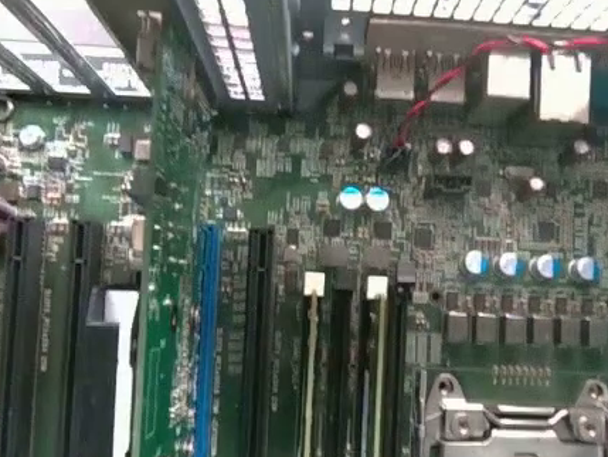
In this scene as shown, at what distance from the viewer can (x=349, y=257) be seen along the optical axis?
201 mm

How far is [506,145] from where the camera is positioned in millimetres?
207

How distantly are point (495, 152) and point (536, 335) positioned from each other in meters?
0.069

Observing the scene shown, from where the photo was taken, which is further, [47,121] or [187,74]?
[47,121]

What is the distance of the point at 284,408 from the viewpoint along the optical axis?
0.195 m

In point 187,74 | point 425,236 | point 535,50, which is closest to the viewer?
point 187,74

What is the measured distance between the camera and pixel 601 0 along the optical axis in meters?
0.158

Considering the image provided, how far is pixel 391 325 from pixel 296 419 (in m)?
0.047

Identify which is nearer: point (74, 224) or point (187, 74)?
point (187, 74)

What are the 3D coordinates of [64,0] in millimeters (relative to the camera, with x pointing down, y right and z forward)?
(-55, -58, 146)

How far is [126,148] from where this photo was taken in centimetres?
20.7

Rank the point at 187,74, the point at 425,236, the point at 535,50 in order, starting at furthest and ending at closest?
the point at 425,236 > the point at 535,50 > the point at 187,74

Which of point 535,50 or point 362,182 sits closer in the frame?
point 535,50

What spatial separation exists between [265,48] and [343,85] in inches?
1.86

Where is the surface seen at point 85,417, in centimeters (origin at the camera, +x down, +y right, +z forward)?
(4.3, -5.0, 12.9)

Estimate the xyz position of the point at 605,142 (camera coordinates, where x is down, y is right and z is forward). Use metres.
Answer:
(-0.033, 0.114, 0.208)

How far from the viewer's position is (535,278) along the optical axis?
0.200 metres

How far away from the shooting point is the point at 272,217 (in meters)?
0.205

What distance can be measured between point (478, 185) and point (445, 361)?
66 millimetres

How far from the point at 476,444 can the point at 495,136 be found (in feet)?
0.366

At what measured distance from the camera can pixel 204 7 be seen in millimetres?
139

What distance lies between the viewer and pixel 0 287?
201 millimetres

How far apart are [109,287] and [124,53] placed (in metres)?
0.070
